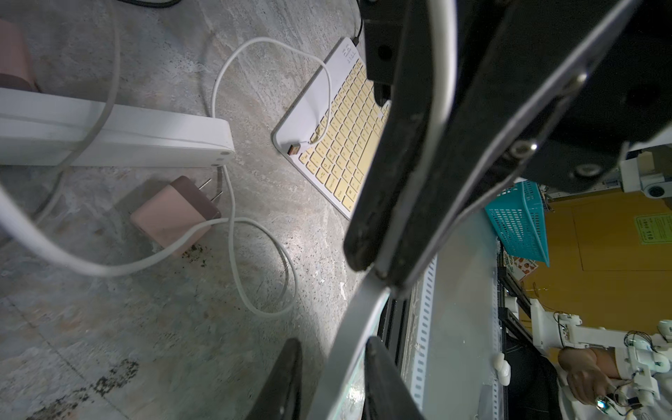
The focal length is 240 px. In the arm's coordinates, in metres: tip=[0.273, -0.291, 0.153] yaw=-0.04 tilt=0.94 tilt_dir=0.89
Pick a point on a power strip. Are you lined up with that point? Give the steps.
Power strip: pixel (109, 138)
Spot straight below the gripper: (225, 308)
Offset right in the picture ~ -0.088 m
Offset up in the picture ~ 0.102 m
Picture right, in the arm's axes = (cos(yaw), sin(yaw)) = (cos(-0.04), sin(-0.04)) = (0.999, -0.040)
Picture up, in the arm's axes = (-sin(yaw), cos(yaw)) = (0.040, 0.999)
Move = offset right * picture right + offset up * picture up = -0.088 * (0.999, -0.040) + 0.102 * (0.040, 0.999) = (-0.084, 0.105) m
Target = tip + move = (0.273, -0.291) + (-0.084, 0.105) = (0.189, -0.186) m
Distance to move = sqrt((-0.084)**2 + 0.105**2) = 0.134 m
Lined up (within 0.02 m)? 0.134 >= 0.02, so no
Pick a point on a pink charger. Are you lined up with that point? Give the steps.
Pink charger: pixel (174, 215)
Spot straight below the gripper: (225, 308)
Offset right in the picture ~ -0.049 m
Offset up in the picture ~ 0.067 m
Picture right, in the arm's axes = (cos(yaw), sin(yaw)) = (cos(-0.04), sin(-0.04)) = (0.999, -0.040)
Picture up, in the arm's axes = (-sin(yaw), cos(yaw)) = (0.040, 0.999)
Move = offset right * picture right + offset up * picture up = -0.049 * (0.999, -0.040) + 0.067 * (0.040, 0.999) = (-0.046, 0.069) m
Target = tip + move = (0.273, -0.291) + (-0.046, 0.069) = (0.227, -0.222) m
Distance to move = sqrt((-0.046)**2 + 0.069**2) = 0.083 m
Lined up (within 0.02 m)? 0.083 >= 0.02, so no
